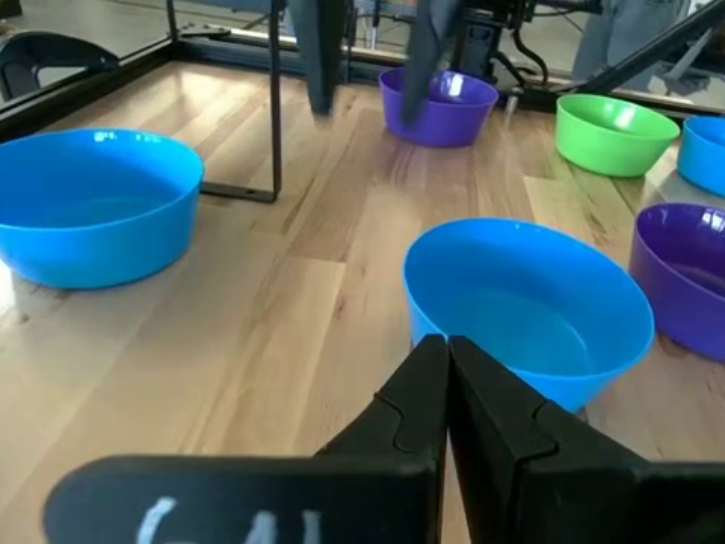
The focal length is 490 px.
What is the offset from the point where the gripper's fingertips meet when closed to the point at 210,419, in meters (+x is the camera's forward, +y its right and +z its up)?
(0.101, -0.083, -0.041)

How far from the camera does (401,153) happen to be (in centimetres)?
45.0

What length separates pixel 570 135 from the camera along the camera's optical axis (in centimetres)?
45.6

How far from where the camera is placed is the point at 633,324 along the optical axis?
0.213 m

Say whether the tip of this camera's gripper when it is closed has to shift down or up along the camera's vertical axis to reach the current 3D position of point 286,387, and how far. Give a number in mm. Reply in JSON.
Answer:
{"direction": "down", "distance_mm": 32}

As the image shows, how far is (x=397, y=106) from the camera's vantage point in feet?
1.500

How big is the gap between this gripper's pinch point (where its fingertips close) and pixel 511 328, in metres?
0.163

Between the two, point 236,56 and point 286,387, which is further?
point 236,56

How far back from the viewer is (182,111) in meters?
0.486

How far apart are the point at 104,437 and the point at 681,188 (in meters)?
0.500

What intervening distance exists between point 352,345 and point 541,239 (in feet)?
0.377

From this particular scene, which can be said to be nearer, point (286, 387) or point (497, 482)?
point (497, 482)

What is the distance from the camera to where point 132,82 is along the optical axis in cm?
53.6

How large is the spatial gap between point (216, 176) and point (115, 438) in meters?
0.235

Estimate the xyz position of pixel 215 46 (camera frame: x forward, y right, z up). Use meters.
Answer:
(0.618, -0.179, 0.277)

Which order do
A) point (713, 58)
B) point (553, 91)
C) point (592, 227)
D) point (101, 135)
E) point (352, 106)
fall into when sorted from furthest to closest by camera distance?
point (713, 58) > point (553, 91) > point (352, 106) > point (592, 227) > point (101, 135)

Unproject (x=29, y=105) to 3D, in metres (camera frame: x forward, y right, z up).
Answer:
(0.419, -0.267, 0.134)

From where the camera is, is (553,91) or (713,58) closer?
(553,91)

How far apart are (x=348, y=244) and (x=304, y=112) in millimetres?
242

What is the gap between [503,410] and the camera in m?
0.069

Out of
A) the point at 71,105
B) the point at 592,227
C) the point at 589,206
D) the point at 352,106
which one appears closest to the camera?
the point at 592,227

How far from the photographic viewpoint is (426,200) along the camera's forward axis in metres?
0.384

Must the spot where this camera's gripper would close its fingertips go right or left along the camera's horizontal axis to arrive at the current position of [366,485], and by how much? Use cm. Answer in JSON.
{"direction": "left", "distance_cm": 2.0}

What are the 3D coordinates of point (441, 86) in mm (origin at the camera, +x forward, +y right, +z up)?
(529, 87, 202)

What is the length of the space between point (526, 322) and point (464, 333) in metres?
0.038

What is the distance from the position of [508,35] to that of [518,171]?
26.1 cm

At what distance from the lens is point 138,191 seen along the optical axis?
336mm
